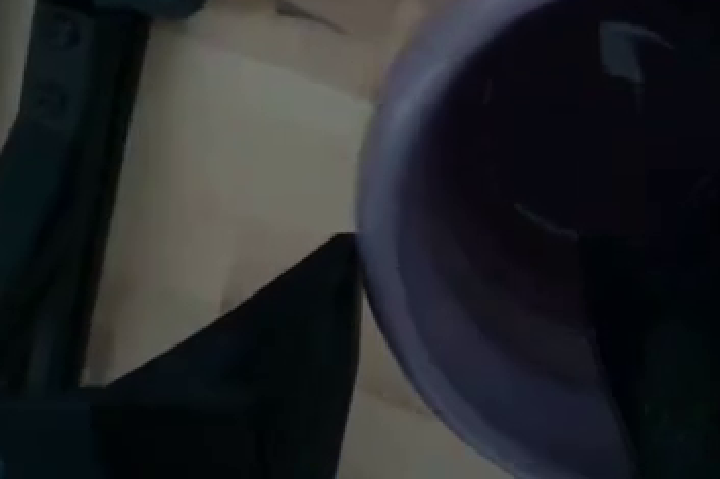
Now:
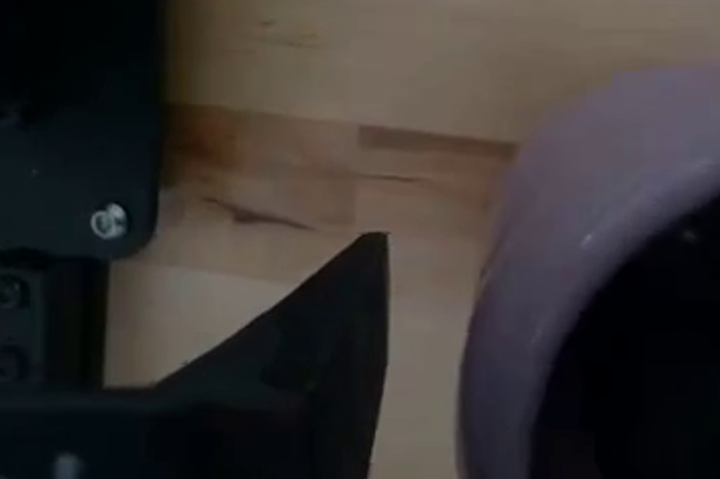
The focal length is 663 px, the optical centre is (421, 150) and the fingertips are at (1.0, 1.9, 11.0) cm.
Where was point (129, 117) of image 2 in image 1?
out of view
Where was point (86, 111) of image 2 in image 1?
out of view
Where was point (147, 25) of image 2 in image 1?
out of view
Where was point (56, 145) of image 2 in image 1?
out of view
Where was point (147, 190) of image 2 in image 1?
out of view
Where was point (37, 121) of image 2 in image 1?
out of view
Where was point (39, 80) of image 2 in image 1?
out of view
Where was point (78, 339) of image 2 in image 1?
[113, 91]
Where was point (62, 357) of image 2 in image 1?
[95, 106]
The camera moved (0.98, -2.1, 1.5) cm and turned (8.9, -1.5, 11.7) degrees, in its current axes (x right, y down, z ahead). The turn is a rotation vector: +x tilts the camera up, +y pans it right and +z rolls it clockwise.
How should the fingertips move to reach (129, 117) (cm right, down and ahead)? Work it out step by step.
Same point in image 1: out of view, so can't triangulate
Depth ≈ 15.8 cm
Right of the camera = (x - centre x) * depth / focal length = (129 - 421) * 15.8 / 663 = -7.0 cm
Down from the camera = (y - centre y) * depth / focal length = (117 - 150) * 15.8 / 663 = -0.8 cm
Offset = (right, down, depth) - fingertips = (-7.0, -0.8, 15.8) - (1.0, 1.9, 11.0) = (-8.0, -2.7, 4.8) cm
Between the fingers? no
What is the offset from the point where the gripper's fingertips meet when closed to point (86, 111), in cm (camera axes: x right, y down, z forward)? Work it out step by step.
Same point in image 1: out of view, so can't triangulate
Depth ≈ 15.8 cm
Right of the camera = (x - centre x) * depth / focal length = (86 - 421) * 15.8 / 663 = -8.0 cm
Down from the camera = (y - centre y) * depth / focal length = (111 - 150) * 15.8 / 663 = -0.9 cm
Offset = (right, down, depth) - fingertips = (-8.0, -0.9, 15.8) - (1.0, 1.9, 11.0) = (-9.0, -2.8, 4.8) cm
Between the fingers? no
